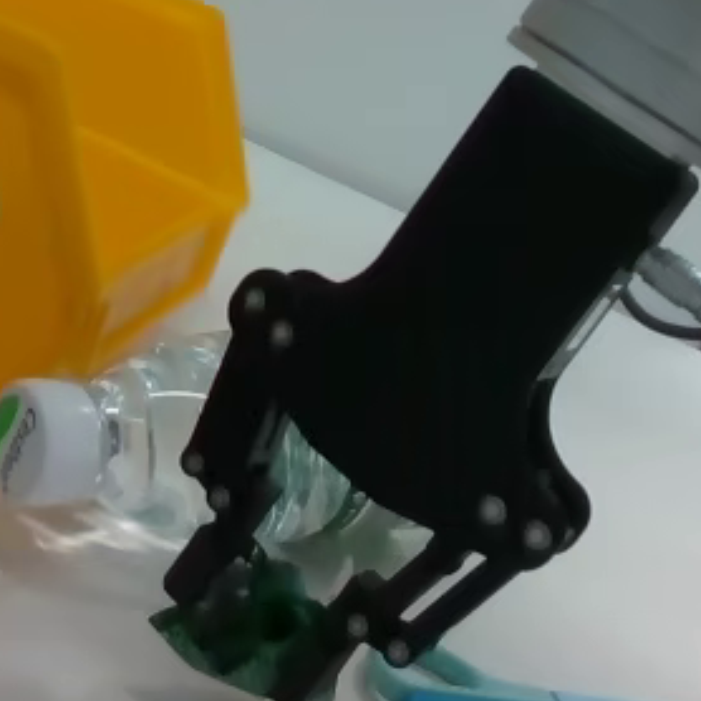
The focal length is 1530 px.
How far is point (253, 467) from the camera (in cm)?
33.9
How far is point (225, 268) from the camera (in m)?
0.66
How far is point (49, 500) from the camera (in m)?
0.38
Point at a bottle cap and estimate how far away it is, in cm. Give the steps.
Position in the image: (44, 427)
Edges: (45, 382), (45, 505)
Span in pixels = 505 − 382 = 123 px
Real span ≈ 3.0 cm
Distance from the camera = focal length × real span ÷ span in pixels = 1530 × 3.0 ÷ 123 = 37.3 cm
